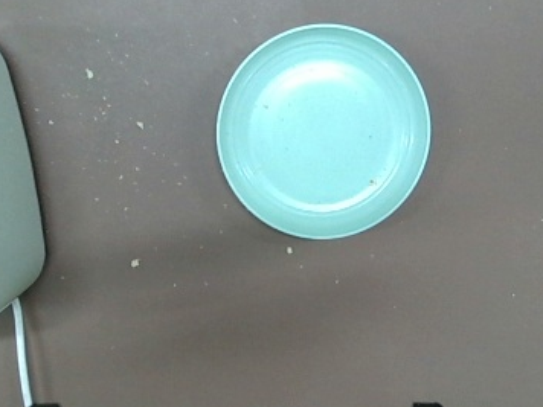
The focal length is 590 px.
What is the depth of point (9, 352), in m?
0.58
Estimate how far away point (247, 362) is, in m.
0.60
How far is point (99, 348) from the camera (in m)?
0.59
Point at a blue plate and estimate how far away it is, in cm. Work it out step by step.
Position in the image: (324, 118)
Opposite edges: (227, 179), (418, 84)
Size in pixels = sqrt((418 - 227)**2 + (179 - 84)**2) = 213 px
Real size ~ 19.9 cm
Depth = focal length * real size / size in pixels = 590 * 19.9 / 213 = 55.1 cm
